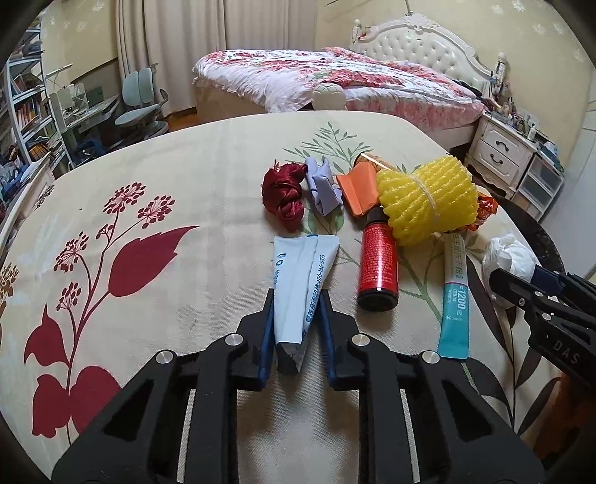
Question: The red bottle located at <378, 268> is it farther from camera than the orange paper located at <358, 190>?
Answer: No.

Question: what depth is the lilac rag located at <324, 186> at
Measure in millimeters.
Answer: 150 mm.

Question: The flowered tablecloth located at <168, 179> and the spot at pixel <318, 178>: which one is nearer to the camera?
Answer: The spot at pixel <318, 178>.

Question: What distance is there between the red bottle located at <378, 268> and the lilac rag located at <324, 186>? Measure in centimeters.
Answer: 6.5 cm.

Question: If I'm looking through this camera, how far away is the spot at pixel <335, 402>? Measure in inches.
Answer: 3.6 in.

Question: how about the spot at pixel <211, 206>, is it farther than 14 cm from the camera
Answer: Yes.

